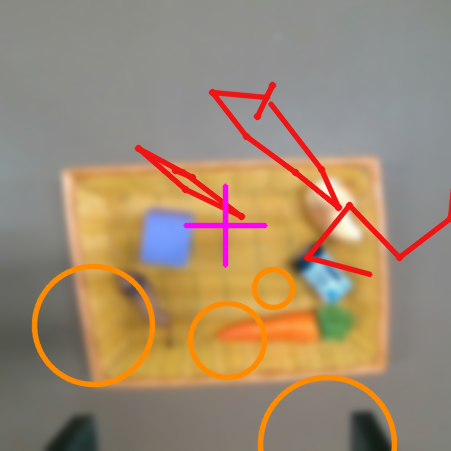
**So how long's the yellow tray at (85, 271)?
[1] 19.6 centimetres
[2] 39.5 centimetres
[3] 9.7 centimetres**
[2] 39.5 centimetres

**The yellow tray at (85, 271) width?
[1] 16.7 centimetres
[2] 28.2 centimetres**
[2] 28.2 centimetres

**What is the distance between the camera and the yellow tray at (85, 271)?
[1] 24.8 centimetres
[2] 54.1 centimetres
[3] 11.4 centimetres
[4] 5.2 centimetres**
[2] 54.1 centimetres

